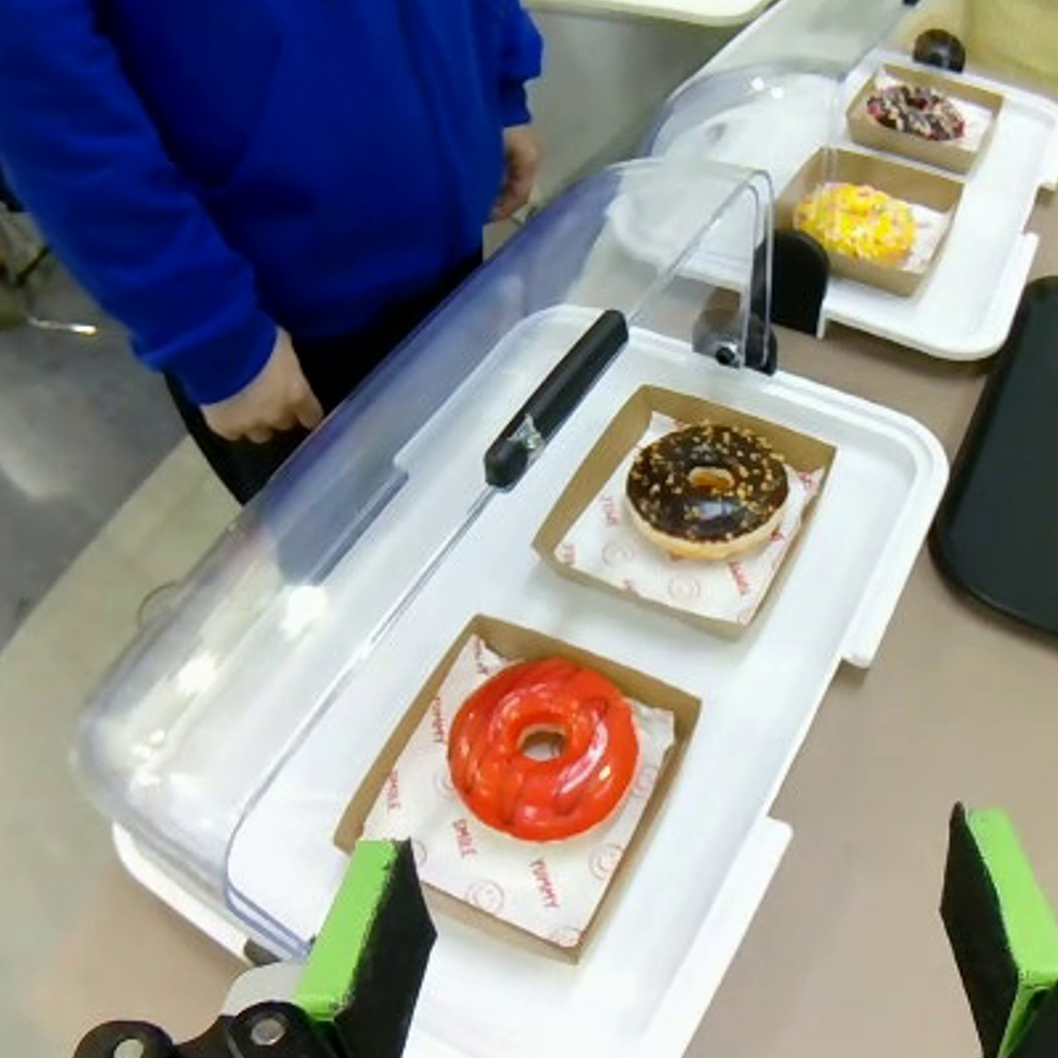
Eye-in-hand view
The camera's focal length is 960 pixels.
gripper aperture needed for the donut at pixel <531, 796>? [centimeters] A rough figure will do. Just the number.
9
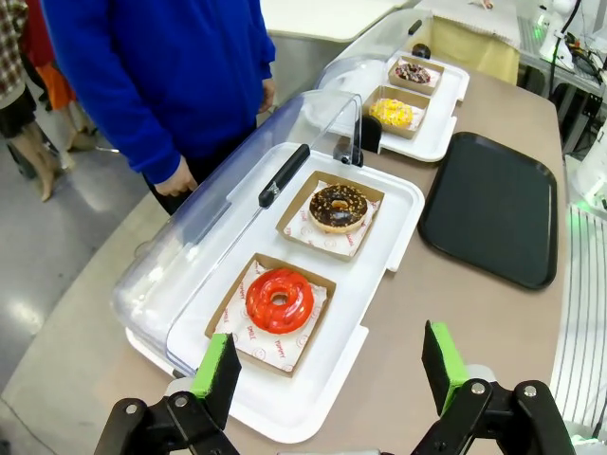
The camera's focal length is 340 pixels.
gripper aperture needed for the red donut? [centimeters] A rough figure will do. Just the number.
9
